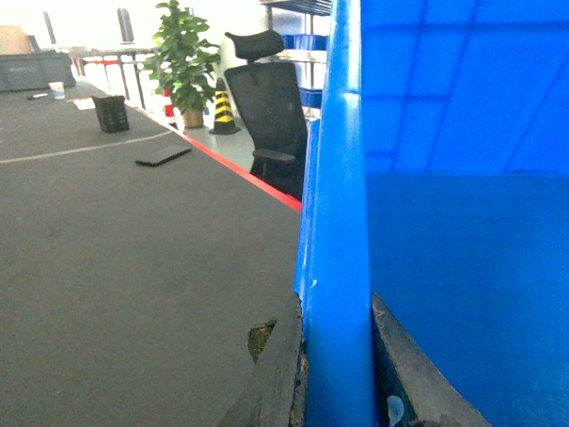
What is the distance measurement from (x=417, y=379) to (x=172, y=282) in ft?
1.885

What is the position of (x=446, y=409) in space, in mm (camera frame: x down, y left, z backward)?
(34, -28, -63)

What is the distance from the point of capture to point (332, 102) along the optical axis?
145 mm

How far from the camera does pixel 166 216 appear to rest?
82.1cm

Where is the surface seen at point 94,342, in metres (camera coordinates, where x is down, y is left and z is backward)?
(0.163, 0.238, -0.483)

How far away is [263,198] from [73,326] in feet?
1.539

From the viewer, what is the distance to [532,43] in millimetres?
225

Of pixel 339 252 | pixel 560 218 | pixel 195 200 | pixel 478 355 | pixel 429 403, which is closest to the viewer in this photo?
pixel 429 403

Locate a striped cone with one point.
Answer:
(222, 113)

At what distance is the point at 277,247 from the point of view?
688mm

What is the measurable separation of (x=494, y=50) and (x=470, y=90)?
30mm

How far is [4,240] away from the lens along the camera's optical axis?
75.4 centimetres

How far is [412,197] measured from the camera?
0.303m

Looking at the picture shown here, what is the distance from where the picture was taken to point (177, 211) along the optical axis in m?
0.842

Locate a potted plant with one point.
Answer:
[183, 52]

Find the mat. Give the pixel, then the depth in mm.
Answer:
(113,259), 678 mm

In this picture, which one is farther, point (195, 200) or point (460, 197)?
point (195, 200)

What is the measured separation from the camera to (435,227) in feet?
0.945

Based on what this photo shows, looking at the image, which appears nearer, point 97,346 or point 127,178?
point 97,346

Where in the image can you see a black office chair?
(267, 99)

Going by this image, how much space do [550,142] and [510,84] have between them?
0.239 ft
